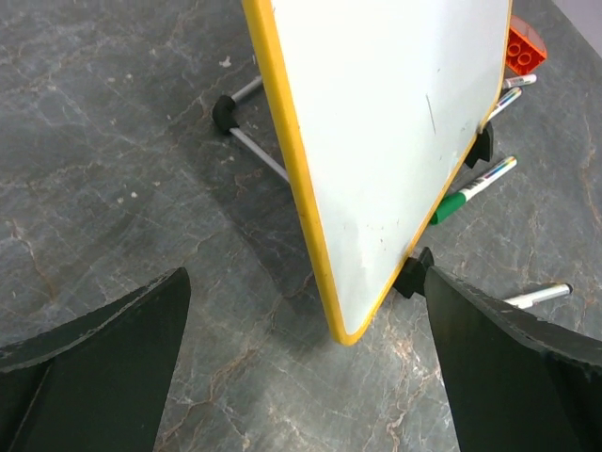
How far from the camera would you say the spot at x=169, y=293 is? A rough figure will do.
128 mm
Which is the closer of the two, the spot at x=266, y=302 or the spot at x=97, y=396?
The spot at x=97, y=396
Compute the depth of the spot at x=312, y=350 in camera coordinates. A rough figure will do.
216 mm
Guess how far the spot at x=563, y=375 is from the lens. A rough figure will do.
67 mm
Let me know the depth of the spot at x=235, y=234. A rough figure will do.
225 mm
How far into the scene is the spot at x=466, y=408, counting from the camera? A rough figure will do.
110 mm
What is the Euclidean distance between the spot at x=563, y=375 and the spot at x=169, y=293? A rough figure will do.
105 mm
